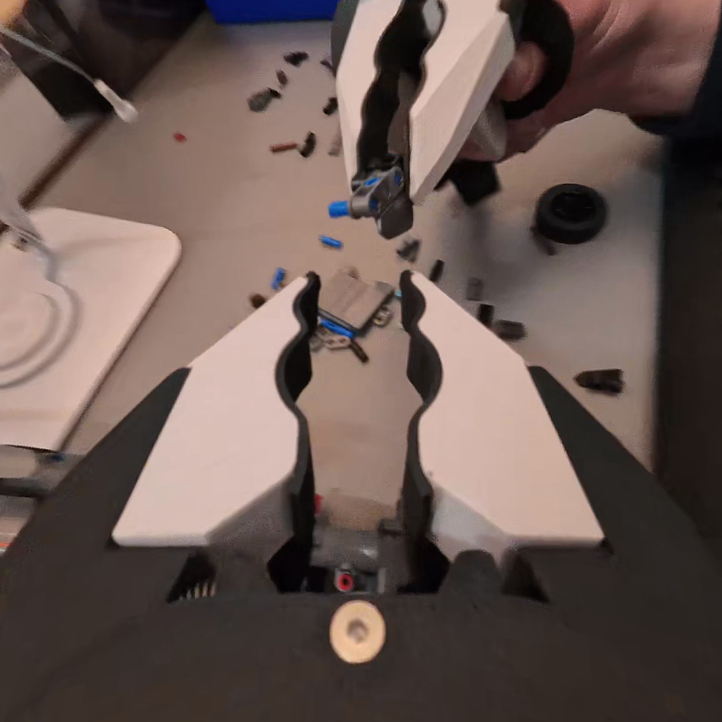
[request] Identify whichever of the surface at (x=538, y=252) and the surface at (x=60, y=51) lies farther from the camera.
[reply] surface at (x=60, y=51)
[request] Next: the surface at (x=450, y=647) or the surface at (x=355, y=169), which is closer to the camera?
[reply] surface at (x=450, y=647)
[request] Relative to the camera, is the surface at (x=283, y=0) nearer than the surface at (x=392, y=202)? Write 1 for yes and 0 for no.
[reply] 0
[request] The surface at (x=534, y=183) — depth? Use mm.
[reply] 315
